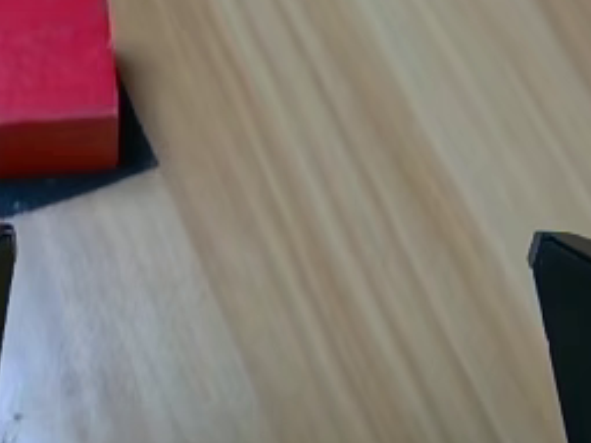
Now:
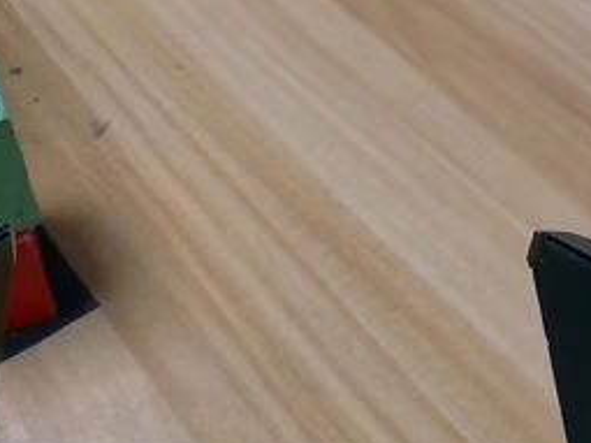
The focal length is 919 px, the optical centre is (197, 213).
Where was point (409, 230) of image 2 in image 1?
[469, 157]
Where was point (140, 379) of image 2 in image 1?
[185, 250]
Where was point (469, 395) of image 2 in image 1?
[482, 336]
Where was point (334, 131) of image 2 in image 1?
[424, 29]
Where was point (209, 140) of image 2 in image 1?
[297, 7]
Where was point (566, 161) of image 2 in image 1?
out of view
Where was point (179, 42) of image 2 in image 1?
out of view
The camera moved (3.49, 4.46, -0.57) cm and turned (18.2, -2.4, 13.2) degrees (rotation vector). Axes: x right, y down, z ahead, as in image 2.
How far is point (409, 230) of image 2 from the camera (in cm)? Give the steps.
In image 1: (469, 157)
Lens distortion: small
Without the rotation = (469, 157) rotated by (-18.2, 2.4, -13.2) degrees = (531, 384)
Parallax in y = 384 - 230 = 154 px
Pixels from centre = 384 - 213 = 171 px
Depth = (focal length * move down - pixels from centre * move ahead) / parallax = (919 * 4.46 - 171 * (-0.57)) / 154 = (4098.74 - (-97.47)) / 154 = 4196.21 / 154 = 27.2 cm
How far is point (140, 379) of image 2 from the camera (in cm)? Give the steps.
In image 1: (185, 250)
Lens distortion: small
Without the rotation = (185, 250) rotated by (-18.2, 2.4, -13.2) degrees = (269, 551)
Parallax in y = 551 - 379 = 172 px
Pixels from centre = 551 - 213 = 338 px
Depth = (focal length * move down - pixels from centre * move ahead) / parallax = (919 * 4.46 - 338 * (-0.57)) / 172 = (4098.74 - (-192.66)) / 172 = 4291.4 / 172 = 24.9 cm
